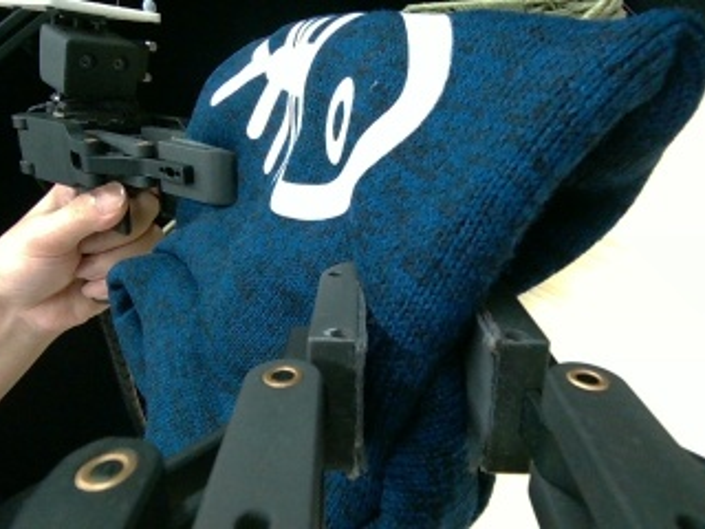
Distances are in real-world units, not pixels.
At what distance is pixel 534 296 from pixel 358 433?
0.310 metres

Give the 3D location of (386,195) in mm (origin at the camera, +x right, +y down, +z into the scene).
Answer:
(7, -13, 92)

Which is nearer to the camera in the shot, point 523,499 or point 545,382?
point 545,382

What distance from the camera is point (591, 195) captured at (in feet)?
0.296

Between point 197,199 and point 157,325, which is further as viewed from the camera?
point 197,199

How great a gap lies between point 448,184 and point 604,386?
39 mm

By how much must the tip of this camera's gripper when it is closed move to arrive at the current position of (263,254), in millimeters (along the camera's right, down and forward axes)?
(-34, -9, 17)

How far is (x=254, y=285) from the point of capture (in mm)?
127

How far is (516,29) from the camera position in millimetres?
84

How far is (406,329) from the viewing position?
0.259 feet

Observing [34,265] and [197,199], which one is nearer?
[197,199]

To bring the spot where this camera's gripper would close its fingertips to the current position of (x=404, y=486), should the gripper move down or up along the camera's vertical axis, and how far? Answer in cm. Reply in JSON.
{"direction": "down", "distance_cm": 3.4}

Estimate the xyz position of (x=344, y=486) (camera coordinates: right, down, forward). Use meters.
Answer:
(-0.001, 0.041, 0.089)

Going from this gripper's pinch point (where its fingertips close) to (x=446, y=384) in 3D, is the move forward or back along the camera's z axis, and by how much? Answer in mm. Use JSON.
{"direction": "back", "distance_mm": 28}

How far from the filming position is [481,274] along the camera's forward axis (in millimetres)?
77

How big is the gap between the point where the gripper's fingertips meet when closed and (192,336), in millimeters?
82

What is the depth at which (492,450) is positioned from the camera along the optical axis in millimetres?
75

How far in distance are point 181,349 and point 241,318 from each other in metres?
0.042

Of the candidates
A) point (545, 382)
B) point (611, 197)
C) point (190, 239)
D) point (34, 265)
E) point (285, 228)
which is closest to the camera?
point (545, 382)

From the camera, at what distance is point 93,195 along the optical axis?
0.757 feet

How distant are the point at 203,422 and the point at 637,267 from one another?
302 millimetres

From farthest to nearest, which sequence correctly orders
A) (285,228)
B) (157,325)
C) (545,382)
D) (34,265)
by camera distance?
1. (34,265)
2. (157,325)
3. (285,228)
4. (545,382)

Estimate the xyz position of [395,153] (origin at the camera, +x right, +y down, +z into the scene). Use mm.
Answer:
(8, -22, 94)

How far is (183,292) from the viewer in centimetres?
17.8

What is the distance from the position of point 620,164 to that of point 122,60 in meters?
0.265

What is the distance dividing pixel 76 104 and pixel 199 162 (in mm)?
101

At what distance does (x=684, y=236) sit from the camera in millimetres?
317
